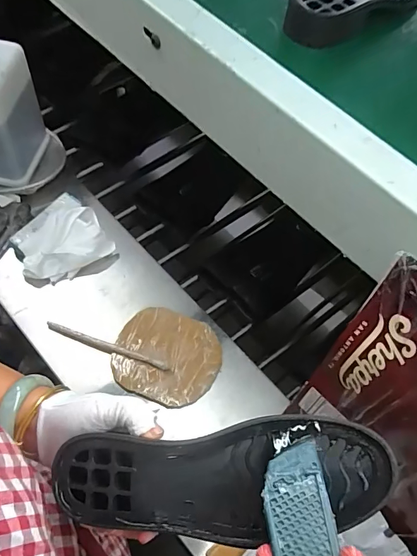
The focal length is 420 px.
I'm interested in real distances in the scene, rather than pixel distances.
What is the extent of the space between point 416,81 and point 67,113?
727mm

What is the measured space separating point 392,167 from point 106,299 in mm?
445

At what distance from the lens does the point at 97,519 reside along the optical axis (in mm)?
242

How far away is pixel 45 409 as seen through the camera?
0.29 meters

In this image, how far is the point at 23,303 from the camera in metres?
0.64

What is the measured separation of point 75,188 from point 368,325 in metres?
0.60

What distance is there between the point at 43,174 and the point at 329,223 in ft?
1.78

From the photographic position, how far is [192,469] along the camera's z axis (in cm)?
25.0

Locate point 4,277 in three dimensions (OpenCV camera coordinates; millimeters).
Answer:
(-333, 14, 662)

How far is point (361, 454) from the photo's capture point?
0.805 ft

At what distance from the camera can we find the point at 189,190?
31.55 inches

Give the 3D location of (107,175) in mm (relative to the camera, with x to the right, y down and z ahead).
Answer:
(-213, -182, 900)

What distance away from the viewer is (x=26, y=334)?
618 mm

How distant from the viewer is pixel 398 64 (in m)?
0.46

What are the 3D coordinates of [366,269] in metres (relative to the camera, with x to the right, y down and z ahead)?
(0.140, 0.004, 0.398)

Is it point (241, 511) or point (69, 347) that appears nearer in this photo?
point (241, 511)

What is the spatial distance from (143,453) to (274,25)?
1.425ft

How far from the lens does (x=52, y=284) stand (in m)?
0.67

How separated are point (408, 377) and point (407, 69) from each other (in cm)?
29.3
